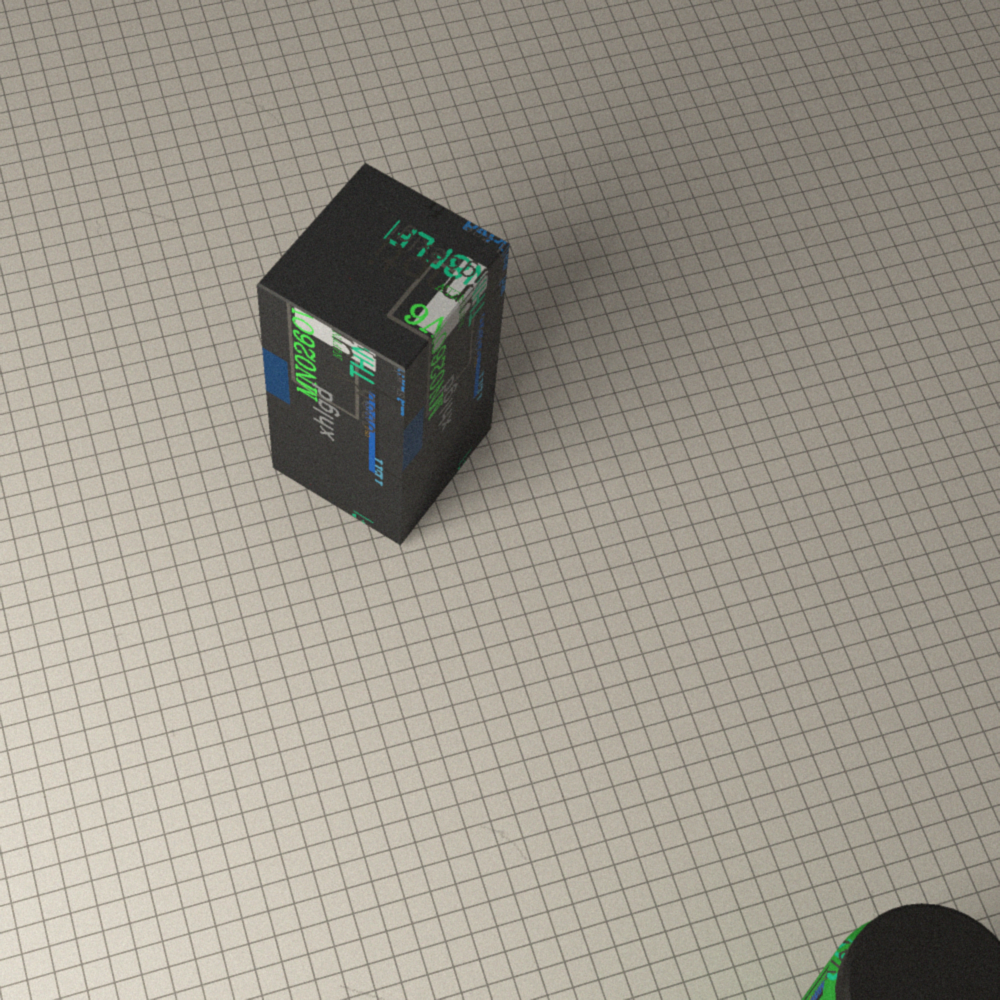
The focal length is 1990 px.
Check whether the distance from the camera to the box seen at [382, 350] is below 100 cm. Yes or no?
=> Yes
Measured from the camera, is point [832, 826] farther than point [791, 172]? Yes or no?
=> No
How far is point [449, 340] from where the picture was taken? Reply in plain English.
=> Looks like 74 cm.
What's the z-distance of point [612, 766] from the camera? Reply in plain English.
=> 78 cm.
For this image, determine the depth of point [506, 330]. Reply in plain English.
=> 88 cm, roughly.
